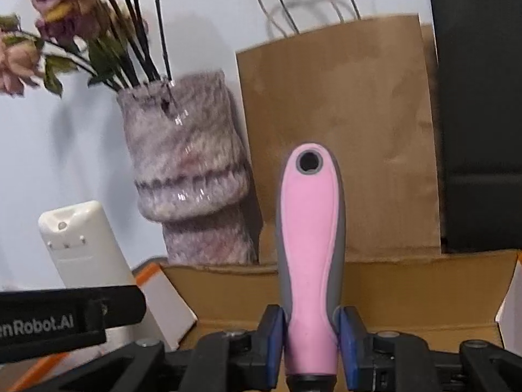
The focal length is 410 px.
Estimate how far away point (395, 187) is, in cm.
36.9
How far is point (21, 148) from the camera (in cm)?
69.2
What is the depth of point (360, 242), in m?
0.395
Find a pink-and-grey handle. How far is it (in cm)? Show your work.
Position in the image: (311, 228)
Edge pixels: (278, 259), (343, 259)
Size in the image = 343 − 278 = 65 px
Actual size ≈ 2.6 cm
Distance = focal length × actual size ÷ size in the image = 410 × 2.6 ÷ 65 = 16.4 cm
